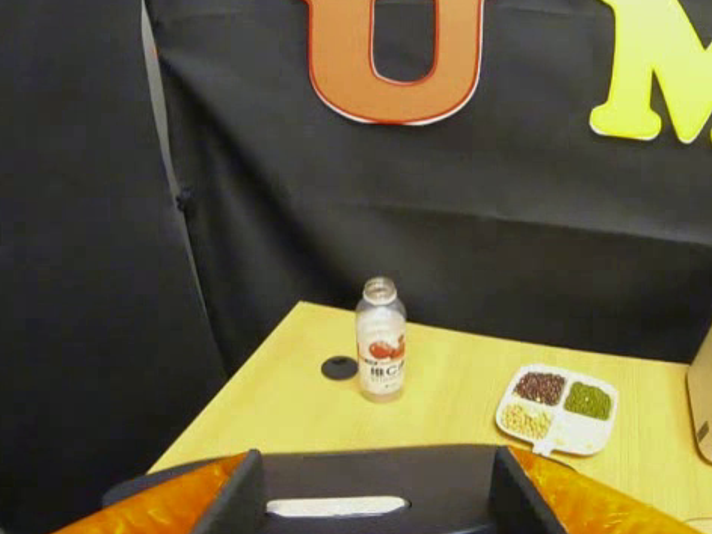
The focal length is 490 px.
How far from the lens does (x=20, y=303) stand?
0.650 meters

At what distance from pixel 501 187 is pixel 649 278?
0.975 ft

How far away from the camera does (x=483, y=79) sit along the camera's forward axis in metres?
0.628

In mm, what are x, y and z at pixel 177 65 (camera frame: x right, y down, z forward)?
(-319, -395, 733)

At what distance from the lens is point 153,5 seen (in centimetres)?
68.8

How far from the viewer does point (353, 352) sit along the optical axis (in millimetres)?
681

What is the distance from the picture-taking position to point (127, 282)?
31.96 inches

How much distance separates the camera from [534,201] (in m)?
0.689

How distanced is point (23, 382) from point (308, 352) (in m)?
0.523

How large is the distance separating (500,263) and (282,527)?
0.670 m

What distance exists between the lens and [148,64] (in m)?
0.746

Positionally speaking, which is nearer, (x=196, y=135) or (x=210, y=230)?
(x=196, y=135)

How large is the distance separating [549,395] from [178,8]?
2.970 feet

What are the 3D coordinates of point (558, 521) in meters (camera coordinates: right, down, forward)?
(0.049, 0.072, 0.097)

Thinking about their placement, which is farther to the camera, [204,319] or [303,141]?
[204,319]

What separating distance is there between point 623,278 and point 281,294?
618mm

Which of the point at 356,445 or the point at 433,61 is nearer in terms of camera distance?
the point at 356,445

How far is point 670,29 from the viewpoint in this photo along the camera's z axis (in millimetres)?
496

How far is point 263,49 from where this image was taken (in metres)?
0.694

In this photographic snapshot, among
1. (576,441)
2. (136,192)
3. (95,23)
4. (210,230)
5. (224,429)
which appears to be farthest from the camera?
(210,230)

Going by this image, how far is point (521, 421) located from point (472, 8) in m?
0.634

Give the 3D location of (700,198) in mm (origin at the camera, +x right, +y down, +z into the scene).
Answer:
(526, -121, 595)

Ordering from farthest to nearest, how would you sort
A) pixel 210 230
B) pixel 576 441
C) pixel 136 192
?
1. pixel 210 230
2. pixel 136 192
3. pixel 576 441
